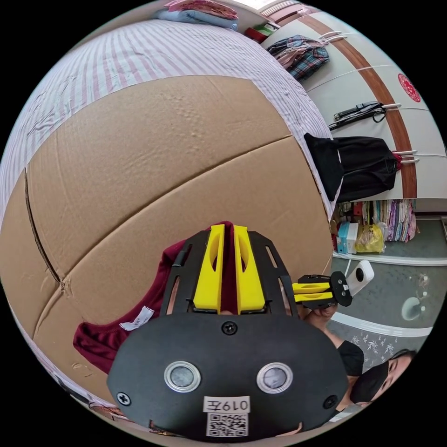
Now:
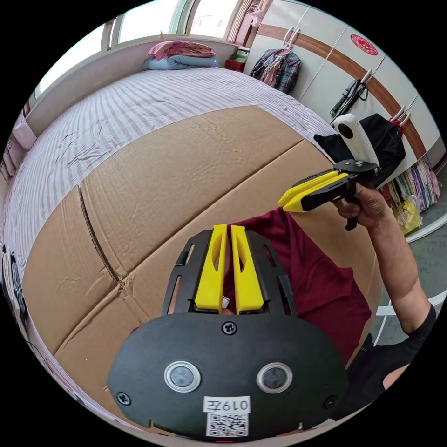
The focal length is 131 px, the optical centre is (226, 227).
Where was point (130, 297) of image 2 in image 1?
[71, 297]
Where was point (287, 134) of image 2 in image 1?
[272, 125]
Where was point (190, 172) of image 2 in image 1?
[125, 161]
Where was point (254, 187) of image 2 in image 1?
[201, 190]
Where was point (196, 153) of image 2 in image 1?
[141, 133]
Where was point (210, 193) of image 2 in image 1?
[143, 193]
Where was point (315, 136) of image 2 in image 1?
[306, 135]
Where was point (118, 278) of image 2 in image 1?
[59, 278]
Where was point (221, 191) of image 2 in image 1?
[157, 192]
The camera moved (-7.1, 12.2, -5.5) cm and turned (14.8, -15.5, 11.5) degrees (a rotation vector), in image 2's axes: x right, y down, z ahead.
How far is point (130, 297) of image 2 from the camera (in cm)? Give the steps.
In image 1: (71, 297)
Lens distortion: too large to triangulate
Depth ≈ 23.2 cm
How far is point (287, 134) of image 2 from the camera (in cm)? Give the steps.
In image 1: (272, 125)
Lens distortion: too large to triangulate
Depth ≈ 56.6 cm
